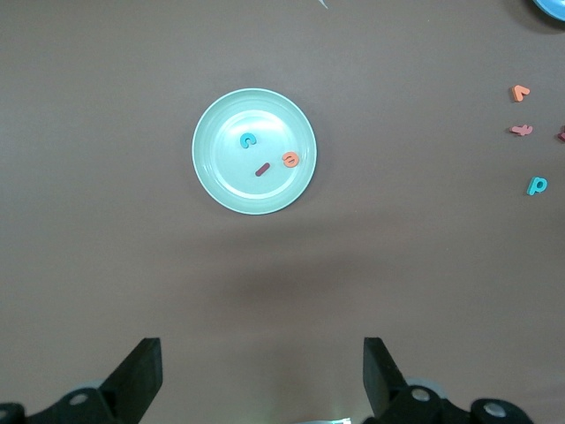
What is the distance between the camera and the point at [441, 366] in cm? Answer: 64.1
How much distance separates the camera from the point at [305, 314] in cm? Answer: 62.0
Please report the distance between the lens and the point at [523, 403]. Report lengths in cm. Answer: 65.7
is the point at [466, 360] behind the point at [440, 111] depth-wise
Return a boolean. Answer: true
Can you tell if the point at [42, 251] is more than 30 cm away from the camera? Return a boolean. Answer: true
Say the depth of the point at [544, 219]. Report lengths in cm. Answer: 59.1
